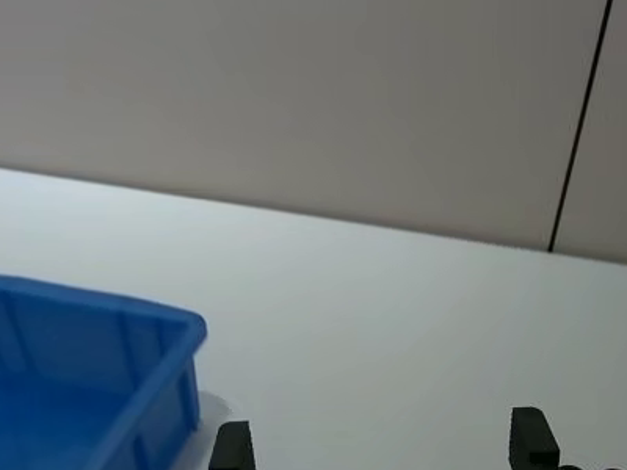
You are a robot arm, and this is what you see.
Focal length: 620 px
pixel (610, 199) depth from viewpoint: 50.4 centimetres
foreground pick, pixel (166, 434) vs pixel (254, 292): pixel (166, 434)
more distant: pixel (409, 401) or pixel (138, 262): pixel (138, 262)
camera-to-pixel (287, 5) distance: 51.1 centimetres
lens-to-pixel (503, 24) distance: 46.6 centimetres
